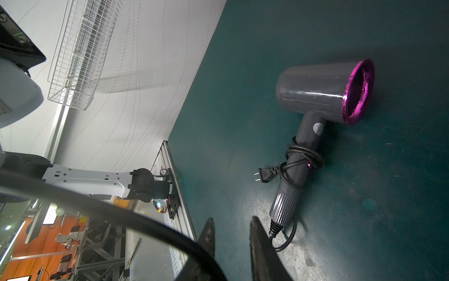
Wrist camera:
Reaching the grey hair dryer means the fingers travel 12.7 cm to the right, 4.3 cm up and 15.2 cm forward.
